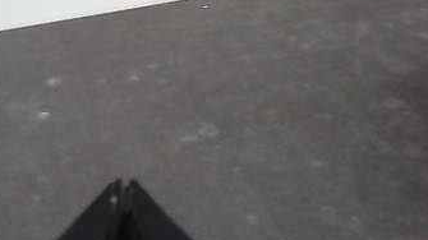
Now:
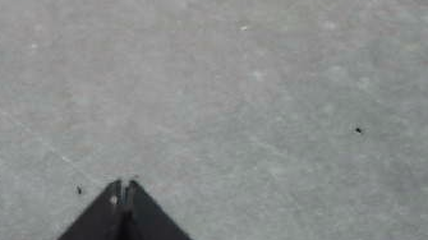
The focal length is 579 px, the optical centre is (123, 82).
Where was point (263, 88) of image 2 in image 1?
[258, 232]
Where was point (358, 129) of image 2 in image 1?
out of view
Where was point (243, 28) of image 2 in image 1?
[235, 170]
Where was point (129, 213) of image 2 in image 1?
on the gripper
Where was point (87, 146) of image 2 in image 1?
out of view
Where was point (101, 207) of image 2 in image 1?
on the gripper
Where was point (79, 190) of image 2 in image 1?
out of view
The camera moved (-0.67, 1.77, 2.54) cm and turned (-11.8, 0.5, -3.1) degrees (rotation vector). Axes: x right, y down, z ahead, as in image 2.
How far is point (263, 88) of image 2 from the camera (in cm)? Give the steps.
Match in image 1: (258, 232)
Lens distortion: small
Corrected for the turn = (258, 232) rotated by (11.8, -0.5, 3.1) degrees = (244, 116)
Disparity in y = 116 − 88 = 28 px
Pixels from centre = 116 − 82 = 34 px
Depth = (focal length × move down − pixels from centre × move ahead) ÷ disparity = (579 × 1.77 − 34 × 2.54) ÷ 28 = (1024.83 − 86.36) ÷ 28 = 938.47 ÷ 28 = 33.5 cm
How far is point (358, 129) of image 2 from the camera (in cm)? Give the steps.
Match in image 1: out of view, so can't triangulate
Depth ≈ 30.4 cm
